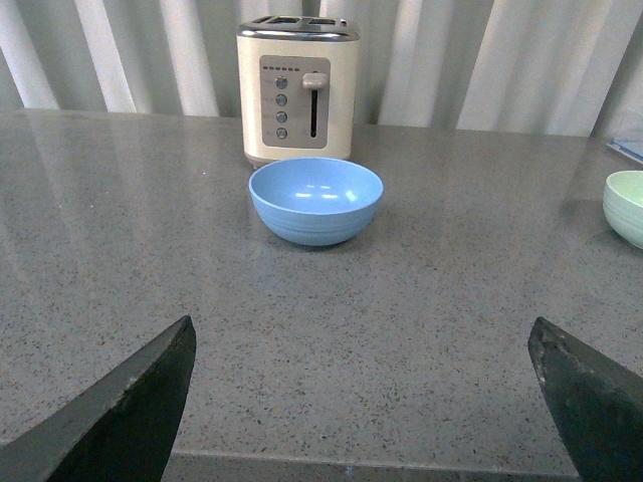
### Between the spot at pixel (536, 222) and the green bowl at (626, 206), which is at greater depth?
The spot at pixel (536, 222)

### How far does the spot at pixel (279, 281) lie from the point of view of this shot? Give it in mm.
356 millimetres

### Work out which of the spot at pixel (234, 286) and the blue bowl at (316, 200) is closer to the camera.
The spot at pixel (234, 286)

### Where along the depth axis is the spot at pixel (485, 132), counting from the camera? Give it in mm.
782 millimetres

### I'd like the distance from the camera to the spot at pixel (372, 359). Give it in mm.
283 millimetres

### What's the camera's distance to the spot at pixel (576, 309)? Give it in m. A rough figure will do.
0.34 metres

